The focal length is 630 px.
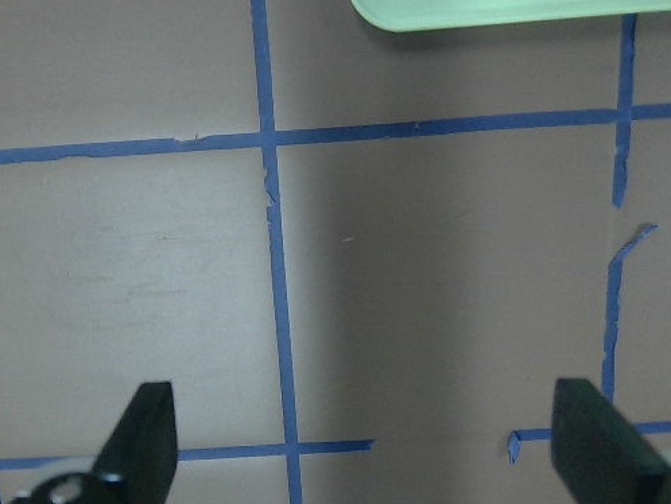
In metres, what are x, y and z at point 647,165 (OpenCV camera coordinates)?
(0.214, -0.060, 0.438)

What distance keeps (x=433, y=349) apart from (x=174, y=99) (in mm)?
257

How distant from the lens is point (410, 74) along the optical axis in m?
0.418

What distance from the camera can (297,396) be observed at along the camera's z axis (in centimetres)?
47.9

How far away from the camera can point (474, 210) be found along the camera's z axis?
444mm

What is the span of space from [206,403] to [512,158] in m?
0.287

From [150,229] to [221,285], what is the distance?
0.209 ft

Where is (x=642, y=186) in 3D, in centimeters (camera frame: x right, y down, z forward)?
(21.2, -4.5, 44.2)

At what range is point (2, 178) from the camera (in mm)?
429

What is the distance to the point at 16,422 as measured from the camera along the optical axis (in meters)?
0.479

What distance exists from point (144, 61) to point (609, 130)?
315 mm

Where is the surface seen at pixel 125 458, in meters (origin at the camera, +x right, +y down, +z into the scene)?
(-0.037, 0.036, 0.110)

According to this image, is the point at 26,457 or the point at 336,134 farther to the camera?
the point at 26,457

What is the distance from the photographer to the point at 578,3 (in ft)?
1.334

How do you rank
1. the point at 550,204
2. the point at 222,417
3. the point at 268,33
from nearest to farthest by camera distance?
the point at 268,33, the point at 550,204, the point at 222,417

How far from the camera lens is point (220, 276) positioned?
0.452 metres

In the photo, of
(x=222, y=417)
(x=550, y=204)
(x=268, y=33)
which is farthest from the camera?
(x=222, y=417)

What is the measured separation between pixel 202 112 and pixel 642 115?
29.6 cm

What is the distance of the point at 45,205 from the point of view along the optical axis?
0.434 meters

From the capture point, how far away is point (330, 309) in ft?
1.511

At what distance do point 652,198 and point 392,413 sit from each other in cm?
24.2

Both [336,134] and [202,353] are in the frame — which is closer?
[336,134]

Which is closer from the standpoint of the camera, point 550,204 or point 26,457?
point 550,204
